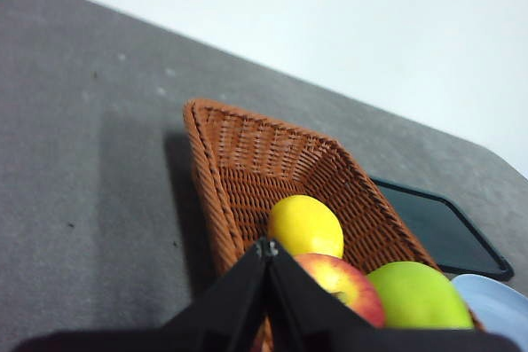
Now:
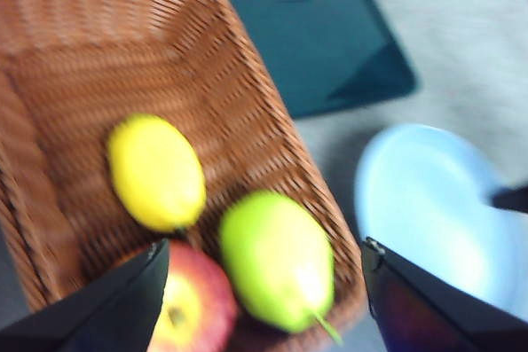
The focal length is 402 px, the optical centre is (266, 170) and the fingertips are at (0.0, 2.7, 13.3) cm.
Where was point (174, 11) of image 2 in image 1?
[312, 164]
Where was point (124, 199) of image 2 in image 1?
[282, 236]
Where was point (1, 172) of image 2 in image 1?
[218, 191]
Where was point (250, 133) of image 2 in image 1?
[369, 238]
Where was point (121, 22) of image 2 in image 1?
[277, 164]
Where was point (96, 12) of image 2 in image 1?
[264, 153]
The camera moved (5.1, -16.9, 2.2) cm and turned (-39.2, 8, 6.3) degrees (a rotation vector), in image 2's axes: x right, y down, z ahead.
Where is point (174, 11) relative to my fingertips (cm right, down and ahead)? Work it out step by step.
Match in image 1: (312, 164)
Lens distortion: small
Corrected for the turn = (312, 164) rotated by (39.2, -8, -6.3) degrees = (238, -170)
Shift in y = -170 - 11 = -181 px
Pixels from centre = -170 - 170 = -340 px
Depth = (focal length · move down - pixels from centre · move ahead) / shift = (402 · (-16.9) - (-340) · 2.2) / (-181) = (-6793.8 - (-748)) / (-181) = -6045.8 / (-181) = 33.4 cm
Right of the camera = (x - centre x) · depth / focal length = (174 - 266) · 33.4 / 402 = -7.6 cm
Down from the camera = (y - centre y) · depth / focal length = (11 - 170) · 33.4 / 402 = -13.2 cm
Offset = (right, down, depth) - fingertips = (-7.6, -13.2, 33.4) - (0.0, 2.7, 13.3) = (-7.6, -15.9, 20.1) cm
Between the fingers? no
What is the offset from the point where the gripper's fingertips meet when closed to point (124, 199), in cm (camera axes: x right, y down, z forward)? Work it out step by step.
Match in image 1: (282, 236)
Lens distortion: small
Corrected for the turn = (282, 236) rotated by (39.2, -8, -6.3) degrees = (213, -60)
Shift in y = -60 - 199 = -259 px
Pixels from centre = -60 - 170 = -230 px
Depth = (focal length · move down - pixels from centre · move ahead) / shift = (402 · (-16.9) - (-230) · 2.2) / (-259) = (-6793.8 - (-506)) / (-259) = -6287.8 / (-259) = 24.3 cm
Right of the camera = (x - centre x) · depth / focal length = (124 - 266) · 24.3 / 402 = -8.6 cm
Down from the camera = (y - centre y) · depth / focal length = (199 - 170) · 24.3 / 402 = 1.8 cm
Offset = (right, down, depth) - fingertips = (-8.6, 1.8, 24.3) - (0.0, 2.7, 13.3) = (-8.6, -0.9, 11.0) cm
Between the fingers? no
